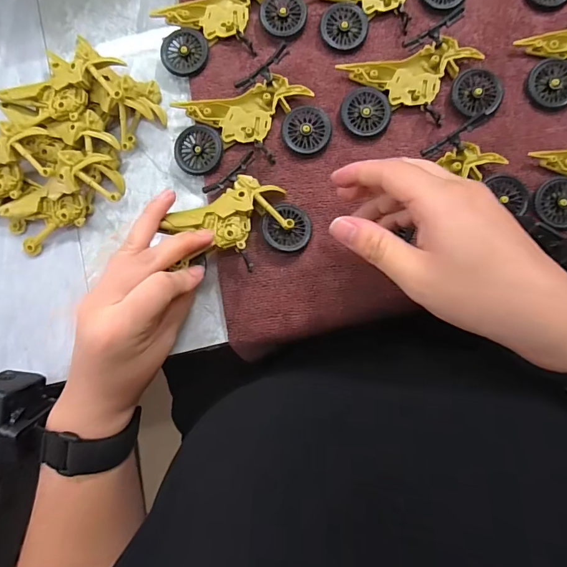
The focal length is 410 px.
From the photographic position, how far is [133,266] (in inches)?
9.92

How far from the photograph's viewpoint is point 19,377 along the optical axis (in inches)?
11.60

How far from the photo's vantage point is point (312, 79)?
31.3 cm

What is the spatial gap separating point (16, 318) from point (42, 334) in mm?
26

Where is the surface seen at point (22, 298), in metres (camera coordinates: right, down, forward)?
(-0.208, 0.011, 0.323)

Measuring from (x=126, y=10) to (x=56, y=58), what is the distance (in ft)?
0.240

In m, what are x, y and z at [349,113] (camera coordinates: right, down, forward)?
(0.050, -0.132, 0.305)

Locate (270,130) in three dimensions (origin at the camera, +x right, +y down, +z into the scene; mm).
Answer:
(-11, -120, 310)

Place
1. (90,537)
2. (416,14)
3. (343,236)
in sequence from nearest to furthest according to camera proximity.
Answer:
(343,236)
(90,537)
(416,14)

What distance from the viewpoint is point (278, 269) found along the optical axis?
0.311m

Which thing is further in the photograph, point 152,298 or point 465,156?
point 465,156

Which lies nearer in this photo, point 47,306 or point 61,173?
point 61,173

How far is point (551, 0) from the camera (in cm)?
30.7

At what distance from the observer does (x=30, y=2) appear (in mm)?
327

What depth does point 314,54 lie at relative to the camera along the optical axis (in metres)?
0.314

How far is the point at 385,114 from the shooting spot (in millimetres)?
305

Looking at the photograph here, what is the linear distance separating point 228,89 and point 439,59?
16.6cm

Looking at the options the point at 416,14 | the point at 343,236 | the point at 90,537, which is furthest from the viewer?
the point at 416,14

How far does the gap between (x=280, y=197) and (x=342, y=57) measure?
0.124 meters

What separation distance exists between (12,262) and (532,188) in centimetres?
40.7

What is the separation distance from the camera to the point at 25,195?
1.008 ft

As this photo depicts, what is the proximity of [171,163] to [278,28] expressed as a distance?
0.453 feet

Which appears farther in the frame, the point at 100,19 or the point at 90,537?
the point at 100,19
